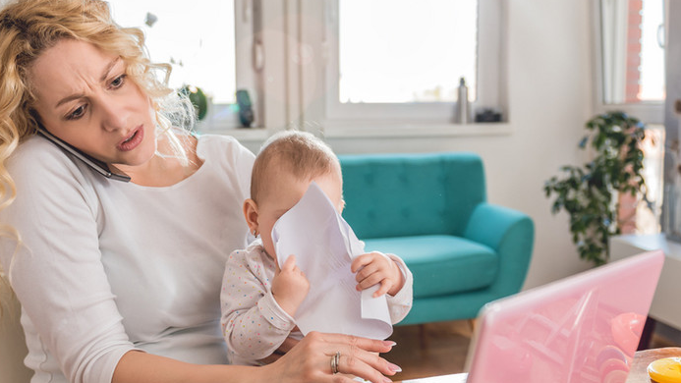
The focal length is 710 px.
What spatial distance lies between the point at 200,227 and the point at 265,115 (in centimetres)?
267

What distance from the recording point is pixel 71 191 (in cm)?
101

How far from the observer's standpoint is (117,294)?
1.09 metres

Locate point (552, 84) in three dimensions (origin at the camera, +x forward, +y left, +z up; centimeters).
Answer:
(410, -121, 61)

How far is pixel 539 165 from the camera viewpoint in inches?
162

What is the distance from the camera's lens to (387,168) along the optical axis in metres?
3.55

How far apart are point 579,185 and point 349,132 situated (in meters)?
1.20

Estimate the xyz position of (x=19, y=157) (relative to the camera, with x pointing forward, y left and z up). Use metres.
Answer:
(1.00, 0.45, 0.05)

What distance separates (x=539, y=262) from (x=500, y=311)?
12.6 ft

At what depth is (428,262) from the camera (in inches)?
118

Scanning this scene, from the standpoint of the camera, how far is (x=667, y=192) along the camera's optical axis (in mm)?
3139

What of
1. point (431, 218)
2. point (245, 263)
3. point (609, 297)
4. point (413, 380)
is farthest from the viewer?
point (431, 218)

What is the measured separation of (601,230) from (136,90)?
9.20 feet

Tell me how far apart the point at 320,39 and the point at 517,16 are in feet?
3.72

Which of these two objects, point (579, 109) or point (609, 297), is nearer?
point (609, 297)

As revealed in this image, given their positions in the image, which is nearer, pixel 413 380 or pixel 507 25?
pixel 413 380

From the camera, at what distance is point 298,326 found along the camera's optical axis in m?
1.03

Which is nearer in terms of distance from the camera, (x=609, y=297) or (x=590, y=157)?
(x=609, y=297)

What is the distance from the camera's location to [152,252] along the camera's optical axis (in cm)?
112

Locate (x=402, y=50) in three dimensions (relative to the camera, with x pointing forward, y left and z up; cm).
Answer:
(402, -35, 79)

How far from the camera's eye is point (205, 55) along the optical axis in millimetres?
3754

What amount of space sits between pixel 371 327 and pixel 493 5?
345 cm

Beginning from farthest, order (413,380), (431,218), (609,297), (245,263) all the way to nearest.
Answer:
(431,218), (245,263), (413,380), (609,297)
